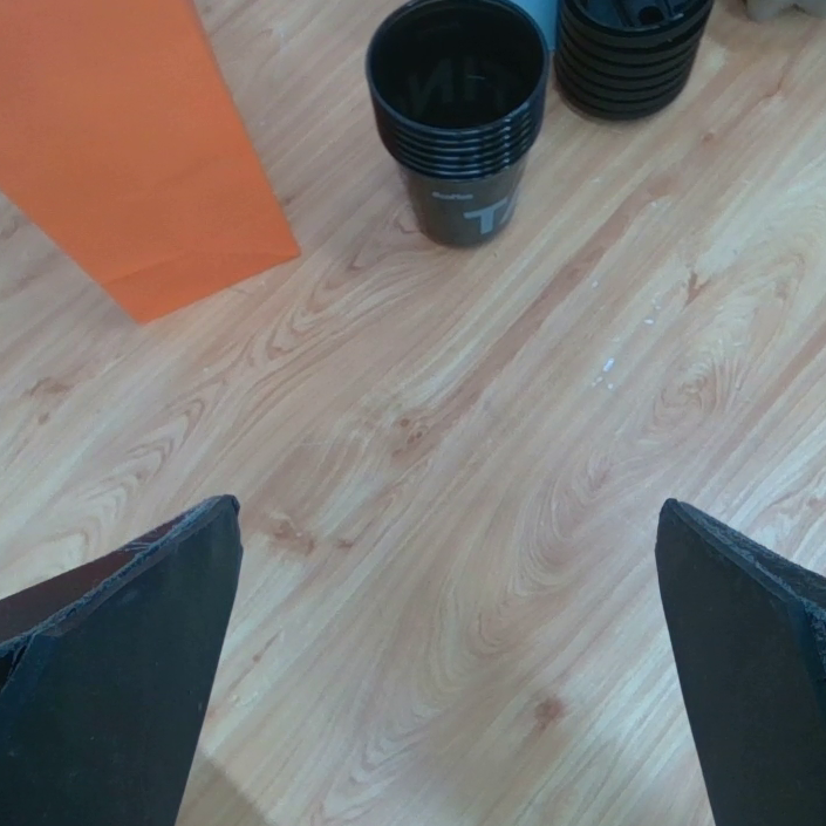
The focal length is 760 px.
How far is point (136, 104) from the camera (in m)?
0.333
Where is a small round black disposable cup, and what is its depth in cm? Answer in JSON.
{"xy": [457, 54], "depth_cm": 41.1}
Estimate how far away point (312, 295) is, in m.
0.478
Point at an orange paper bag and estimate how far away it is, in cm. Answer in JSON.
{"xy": [72, 91], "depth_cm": 31.4}
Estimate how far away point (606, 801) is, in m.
0.383
